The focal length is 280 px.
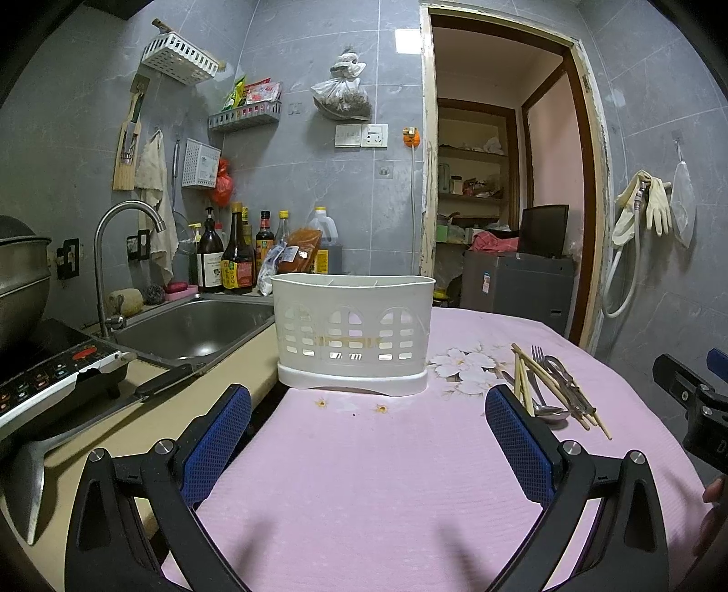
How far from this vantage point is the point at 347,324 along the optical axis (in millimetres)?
292

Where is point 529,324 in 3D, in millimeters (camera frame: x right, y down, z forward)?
(378, 39, 566)

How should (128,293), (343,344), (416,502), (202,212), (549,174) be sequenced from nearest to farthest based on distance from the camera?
1. (416,502)
2. (343,344)
3. (128,293)
4. (202,212)
5. (549,174)

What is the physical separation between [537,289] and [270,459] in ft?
4.501

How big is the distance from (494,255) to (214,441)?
1354 millimetres

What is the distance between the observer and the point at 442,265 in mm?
2135

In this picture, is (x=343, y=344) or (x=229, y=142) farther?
(x=229, y=142)

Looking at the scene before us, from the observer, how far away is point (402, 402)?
29.6 cm

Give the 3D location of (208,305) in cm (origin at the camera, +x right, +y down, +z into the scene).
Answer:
(-44.0, -0.5, 69.4)

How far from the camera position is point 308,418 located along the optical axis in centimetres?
26.1

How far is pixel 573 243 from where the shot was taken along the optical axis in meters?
1.150

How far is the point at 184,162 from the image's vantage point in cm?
66.4

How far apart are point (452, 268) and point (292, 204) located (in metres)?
1.555

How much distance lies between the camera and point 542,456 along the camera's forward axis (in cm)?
6.2

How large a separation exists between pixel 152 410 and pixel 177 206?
0.739 meters

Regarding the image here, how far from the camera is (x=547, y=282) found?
118.0 cm

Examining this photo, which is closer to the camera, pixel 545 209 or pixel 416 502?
pixel 416 502

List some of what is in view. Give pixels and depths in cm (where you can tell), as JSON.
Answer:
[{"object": "induction cooker", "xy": [50, 374]}, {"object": "pot", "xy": [21, 269]}, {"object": "spatula", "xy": [82, 424]}, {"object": "white slotted utensil holder", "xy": [353, 335], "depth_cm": 29.5}, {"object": "steel sink", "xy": [196, 328], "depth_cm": 67.1}]
